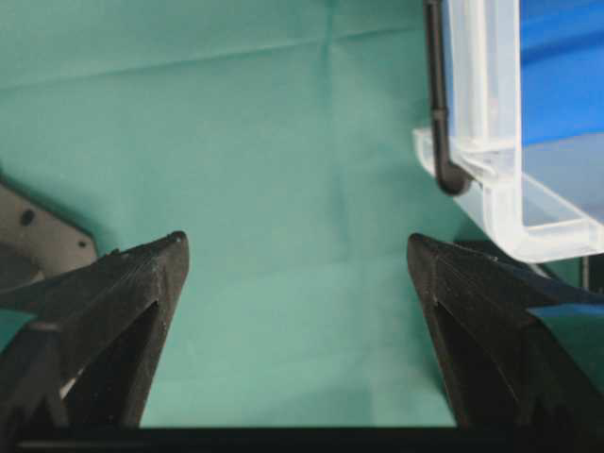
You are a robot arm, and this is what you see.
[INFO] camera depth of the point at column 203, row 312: 46cm
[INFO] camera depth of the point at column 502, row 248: 29cm
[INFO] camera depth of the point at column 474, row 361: 13cm
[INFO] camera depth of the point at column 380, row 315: 48cm
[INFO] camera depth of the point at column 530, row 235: 28cm
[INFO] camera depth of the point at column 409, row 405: 51cm
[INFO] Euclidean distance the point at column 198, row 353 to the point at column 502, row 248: 27cm
